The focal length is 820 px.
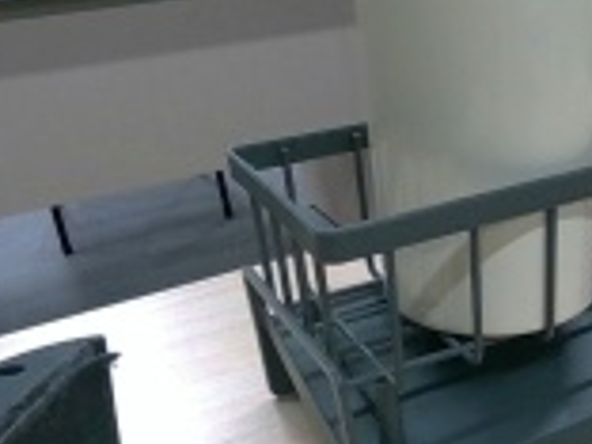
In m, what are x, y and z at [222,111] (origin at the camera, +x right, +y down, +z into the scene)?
(-0.128, -0.200, 1.595)

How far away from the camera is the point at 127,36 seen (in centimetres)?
149.7

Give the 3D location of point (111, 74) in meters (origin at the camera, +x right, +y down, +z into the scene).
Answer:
(-0.304, -0.249, 1.510)

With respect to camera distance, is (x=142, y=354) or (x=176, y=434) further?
(x=142, y=354)

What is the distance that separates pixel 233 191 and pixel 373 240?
2.234 meters

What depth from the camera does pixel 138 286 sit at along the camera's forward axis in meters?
1.954

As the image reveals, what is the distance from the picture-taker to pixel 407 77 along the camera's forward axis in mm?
233

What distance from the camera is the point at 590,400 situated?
26.5 centimetres

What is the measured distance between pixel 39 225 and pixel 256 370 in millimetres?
2156

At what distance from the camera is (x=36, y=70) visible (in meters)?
1.469

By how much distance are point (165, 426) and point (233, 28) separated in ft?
4.272

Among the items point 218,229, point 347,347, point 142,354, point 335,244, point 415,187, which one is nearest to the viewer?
point 335,244

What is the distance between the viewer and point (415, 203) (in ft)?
0.809

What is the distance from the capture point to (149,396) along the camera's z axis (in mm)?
340

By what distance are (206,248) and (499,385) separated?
1.864 metres

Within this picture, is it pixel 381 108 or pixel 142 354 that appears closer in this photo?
pixel 381 108

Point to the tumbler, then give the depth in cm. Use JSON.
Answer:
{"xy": [495, 77], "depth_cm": 22.2}

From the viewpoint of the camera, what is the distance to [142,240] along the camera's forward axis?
7.208 ft
